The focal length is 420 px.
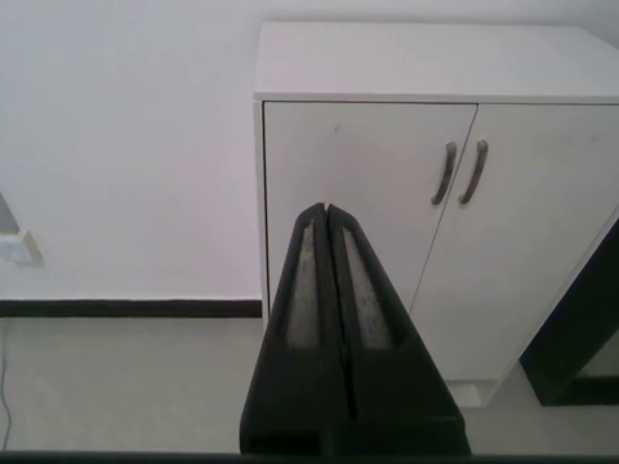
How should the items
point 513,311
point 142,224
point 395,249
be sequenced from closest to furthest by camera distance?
point 395,249 → point 513,311 → point 142,224

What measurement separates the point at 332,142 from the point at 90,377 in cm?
94.6

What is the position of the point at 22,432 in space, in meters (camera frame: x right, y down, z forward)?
(-0.688, 0.481, 0.968)

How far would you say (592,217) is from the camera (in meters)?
0.67

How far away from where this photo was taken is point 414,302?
77.9cm

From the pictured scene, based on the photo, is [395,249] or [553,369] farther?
[553,369]

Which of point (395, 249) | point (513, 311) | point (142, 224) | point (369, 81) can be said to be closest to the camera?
point (369, 81)

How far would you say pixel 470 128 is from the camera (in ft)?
1.78

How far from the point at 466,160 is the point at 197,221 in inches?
25.12

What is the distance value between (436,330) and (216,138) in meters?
0.59

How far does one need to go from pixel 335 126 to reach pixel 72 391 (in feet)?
3.24

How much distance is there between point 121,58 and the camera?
2.438 ft

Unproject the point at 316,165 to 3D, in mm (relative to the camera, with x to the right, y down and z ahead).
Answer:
(8, -87, 555)

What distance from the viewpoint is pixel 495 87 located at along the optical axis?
53.6 cm

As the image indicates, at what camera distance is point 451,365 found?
3.110ft

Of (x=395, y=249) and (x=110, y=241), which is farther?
(x=110, y=241)

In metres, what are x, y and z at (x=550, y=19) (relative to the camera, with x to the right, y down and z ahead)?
(0.421, -0.372, 0.759)

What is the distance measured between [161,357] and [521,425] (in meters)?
0.95

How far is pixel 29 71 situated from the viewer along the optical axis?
744 mm

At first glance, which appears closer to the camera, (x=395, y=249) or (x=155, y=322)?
(x=395, y=249)

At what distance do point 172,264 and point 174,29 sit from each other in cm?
58.4

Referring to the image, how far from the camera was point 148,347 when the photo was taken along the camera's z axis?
3.741 ft

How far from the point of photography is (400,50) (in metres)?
0.62
